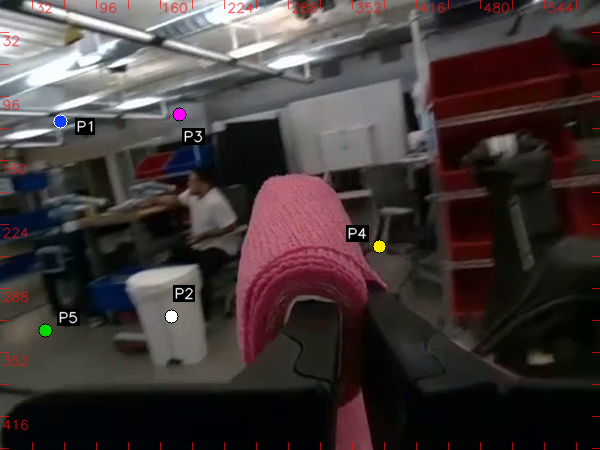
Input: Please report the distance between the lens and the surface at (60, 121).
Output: 5.76 metres
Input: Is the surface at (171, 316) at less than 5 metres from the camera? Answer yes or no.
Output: yes
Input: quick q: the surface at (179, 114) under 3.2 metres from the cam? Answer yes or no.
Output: no
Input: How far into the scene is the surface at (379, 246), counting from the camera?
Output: 3.34 metres
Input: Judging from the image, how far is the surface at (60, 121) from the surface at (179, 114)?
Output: 1.64 metres
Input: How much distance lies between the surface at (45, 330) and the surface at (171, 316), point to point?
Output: 2.02 metres
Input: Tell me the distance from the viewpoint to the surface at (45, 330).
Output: 3.81 metres
